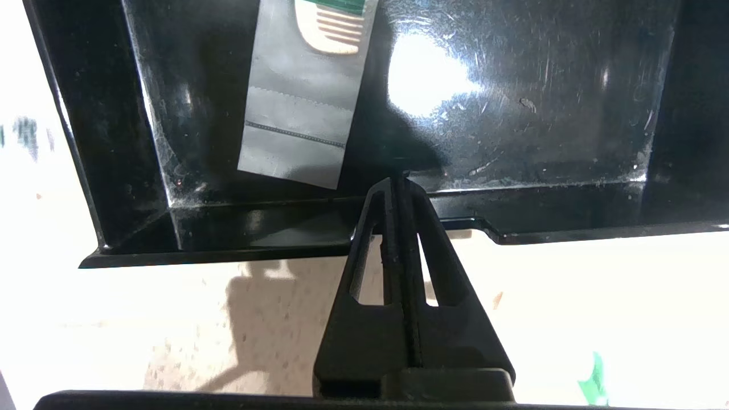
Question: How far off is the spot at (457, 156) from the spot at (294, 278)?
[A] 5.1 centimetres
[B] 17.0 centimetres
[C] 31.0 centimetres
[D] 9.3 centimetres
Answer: [D]

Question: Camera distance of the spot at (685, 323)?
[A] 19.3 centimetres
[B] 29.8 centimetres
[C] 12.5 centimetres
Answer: [A]

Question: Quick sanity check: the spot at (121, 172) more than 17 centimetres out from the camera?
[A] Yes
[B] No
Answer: [B]

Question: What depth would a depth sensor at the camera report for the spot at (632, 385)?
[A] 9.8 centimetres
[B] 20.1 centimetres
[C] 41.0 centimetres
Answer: [B]

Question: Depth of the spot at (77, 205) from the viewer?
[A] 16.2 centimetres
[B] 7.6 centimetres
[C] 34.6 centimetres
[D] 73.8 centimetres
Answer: [A]

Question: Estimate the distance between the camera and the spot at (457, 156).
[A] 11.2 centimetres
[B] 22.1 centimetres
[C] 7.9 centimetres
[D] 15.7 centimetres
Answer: [D]

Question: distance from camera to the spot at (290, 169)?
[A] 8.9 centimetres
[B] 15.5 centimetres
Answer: [B]

